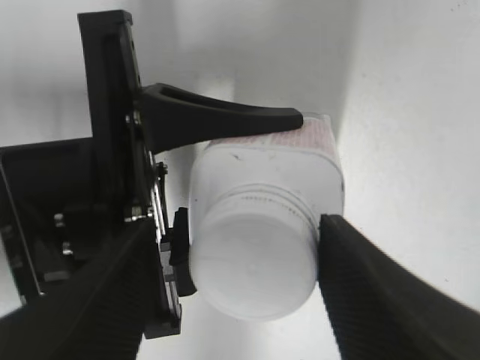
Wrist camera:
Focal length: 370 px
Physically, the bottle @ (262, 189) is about 6.8 centimeters in length.
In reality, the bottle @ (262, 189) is 4.8 centimeters wide.
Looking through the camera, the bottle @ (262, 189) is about 11.7 centimeters away.
